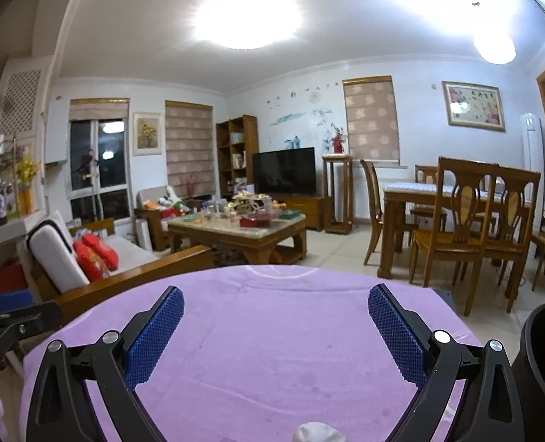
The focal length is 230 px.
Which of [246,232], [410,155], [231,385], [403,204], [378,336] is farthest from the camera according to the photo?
[410,155]

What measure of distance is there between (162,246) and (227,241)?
1.412m

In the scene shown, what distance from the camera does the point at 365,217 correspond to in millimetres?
3408

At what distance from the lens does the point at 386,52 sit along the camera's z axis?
250.7 cm

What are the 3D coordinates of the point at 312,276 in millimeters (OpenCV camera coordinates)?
(73, 101, 409)

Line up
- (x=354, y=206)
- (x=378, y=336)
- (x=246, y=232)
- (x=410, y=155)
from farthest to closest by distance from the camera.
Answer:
1. (x=354, y=206)
2. (x=410, y=155)
3. (x=246, y=232)
4. (x=378, y=336)

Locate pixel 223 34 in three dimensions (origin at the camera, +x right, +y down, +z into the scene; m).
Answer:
(-0.551, -2.131, 1.945)

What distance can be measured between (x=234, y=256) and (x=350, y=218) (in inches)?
75.17

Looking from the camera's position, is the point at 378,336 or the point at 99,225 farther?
the point at 99,225

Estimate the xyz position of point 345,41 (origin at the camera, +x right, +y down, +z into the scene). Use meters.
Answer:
(1.018, -2.557, 2.405)

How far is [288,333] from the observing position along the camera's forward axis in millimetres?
266

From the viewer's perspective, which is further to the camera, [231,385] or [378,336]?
[378,336]

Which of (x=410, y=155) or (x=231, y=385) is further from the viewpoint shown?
(x=410, y=155)

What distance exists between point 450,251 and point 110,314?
1568 millimetres

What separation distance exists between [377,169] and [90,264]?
11.628 feet

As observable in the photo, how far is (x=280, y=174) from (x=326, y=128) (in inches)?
43.34

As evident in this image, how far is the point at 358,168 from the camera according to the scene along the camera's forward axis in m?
3.349

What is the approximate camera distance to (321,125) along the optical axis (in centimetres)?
354.7

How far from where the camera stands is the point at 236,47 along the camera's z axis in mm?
2239

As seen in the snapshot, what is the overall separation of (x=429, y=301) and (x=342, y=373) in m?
0.195

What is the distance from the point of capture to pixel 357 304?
31.1 cm

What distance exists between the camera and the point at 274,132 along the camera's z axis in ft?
13.353

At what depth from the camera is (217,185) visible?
14.957ft
